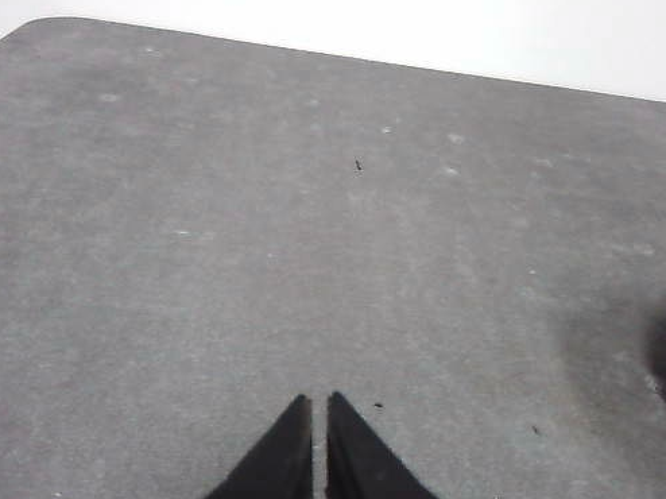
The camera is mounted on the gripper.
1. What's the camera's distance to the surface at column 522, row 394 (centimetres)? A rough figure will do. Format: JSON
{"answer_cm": 30}
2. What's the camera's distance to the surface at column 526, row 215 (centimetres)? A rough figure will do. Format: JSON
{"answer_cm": 45}
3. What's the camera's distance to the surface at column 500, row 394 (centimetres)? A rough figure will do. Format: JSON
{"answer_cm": 30}
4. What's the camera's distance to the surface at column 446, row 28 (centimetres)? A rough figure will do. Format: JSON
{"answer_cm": 70}
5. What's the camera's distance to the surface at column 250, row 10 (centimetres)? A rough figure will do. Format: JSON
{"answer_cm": 69}
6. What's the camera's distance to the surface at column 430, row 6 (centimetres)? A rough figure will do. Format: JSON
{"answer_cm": 69}
